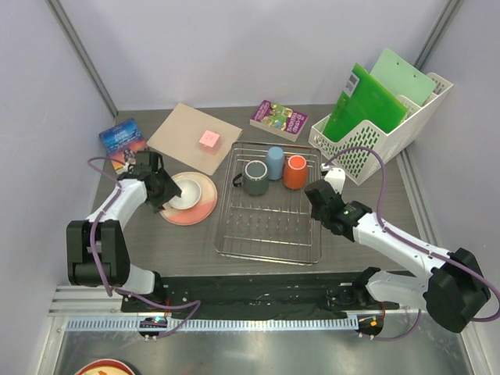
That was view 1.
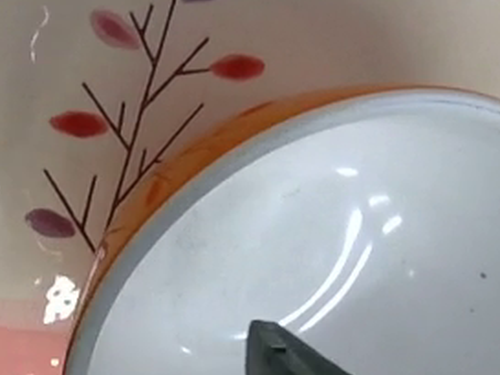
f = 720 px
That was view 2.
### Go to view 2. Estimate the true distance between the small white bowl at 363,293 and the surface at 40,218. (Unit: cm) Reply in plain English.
Taking depth into account, the small white bowl at 363,293 and the surface at 40,218 are 8.8 centimeters apart.

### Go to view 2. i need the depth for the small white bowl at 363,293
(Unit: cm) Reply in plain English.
By my estimate, the small white bowl at 363,293 is 19.8 centimeters from the camera.

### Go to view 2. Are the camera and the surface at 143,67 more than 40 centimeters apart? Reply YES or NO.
NO.

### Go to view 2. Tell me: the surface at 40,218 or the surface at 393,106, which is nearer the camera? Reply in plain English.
Checking the surface at 40,218 against the surface at 393,106, the one with less depth is the surface at 393,106.

